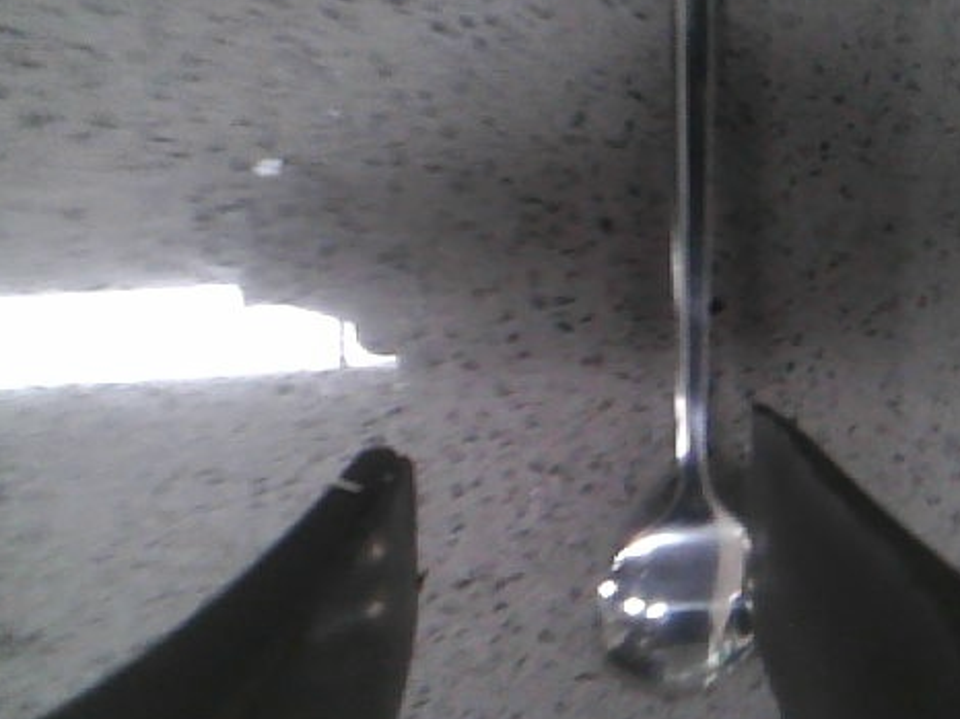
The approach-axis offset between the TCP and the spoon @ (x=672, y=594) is 3 inches.
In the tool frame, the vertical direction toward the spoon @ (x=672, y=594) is down.
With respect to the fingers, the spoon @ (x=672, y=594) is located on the right.
